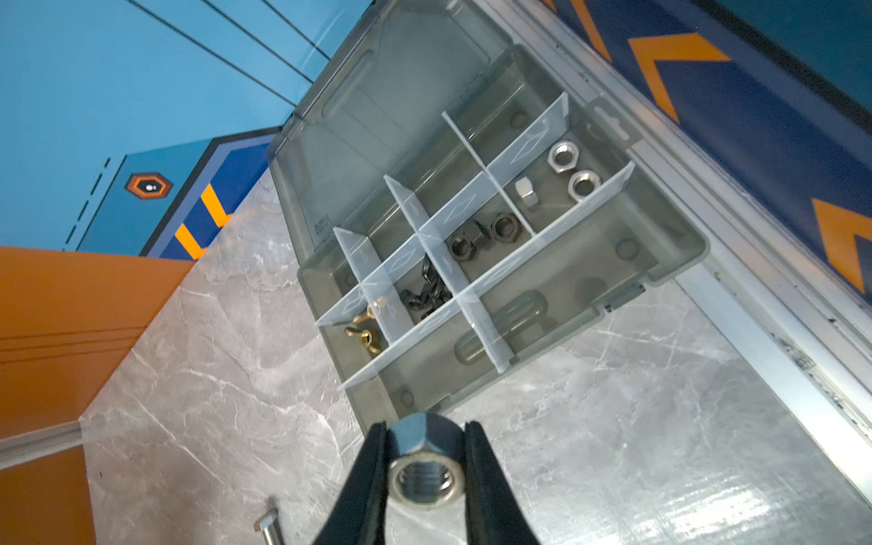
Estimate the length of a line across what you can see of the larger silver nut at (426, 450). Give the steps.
True size ≈ 2.8 cm
Opposite edges: (426, 413), (426, 508)
Size in pixels = 508 - 413 = 95 px
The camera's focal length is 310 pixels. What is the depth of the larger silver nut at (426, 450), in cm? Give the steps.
Depth = focal length * true size / size in pixels = 310 * 2.8 / 95 = 9.1 cm
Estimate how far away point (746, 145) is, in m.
0.218
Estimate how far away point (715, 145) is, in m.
0.246
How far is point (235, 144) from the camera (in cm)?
40.8
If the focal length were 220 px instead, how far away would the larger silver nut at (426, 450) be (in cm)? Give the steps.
Depth = focal length * true size / size in pixels = 220 * 2.8 / 95 = 6.5 cm
